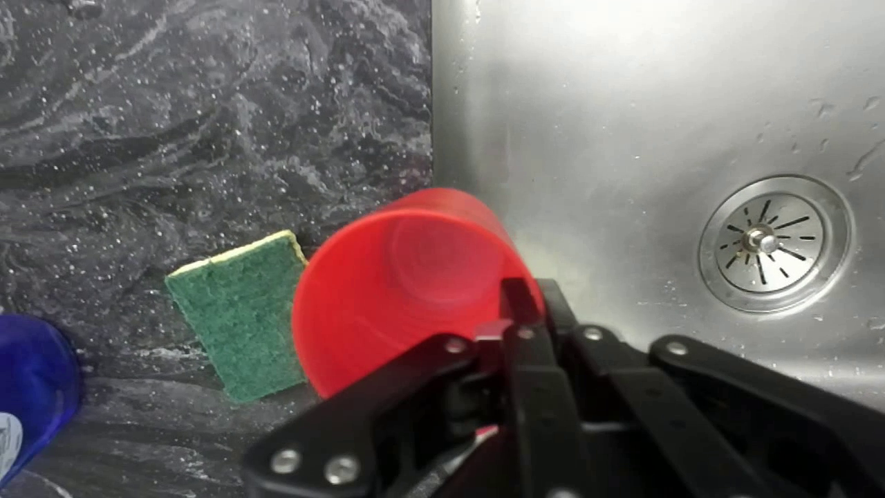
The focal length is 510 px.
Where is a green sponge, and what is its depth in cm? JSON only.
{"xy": [242, 318], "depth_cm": 26.4}
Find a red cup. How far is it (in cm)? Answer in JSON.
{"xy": [415, 276], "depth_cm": 23.4}
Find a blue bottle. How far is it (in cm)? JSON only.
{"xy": [34, 387], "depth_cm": 26.9}
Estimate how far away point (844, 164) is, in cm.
37.4
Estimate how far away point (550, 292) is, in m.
0.157
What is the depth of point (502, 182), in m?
0.395
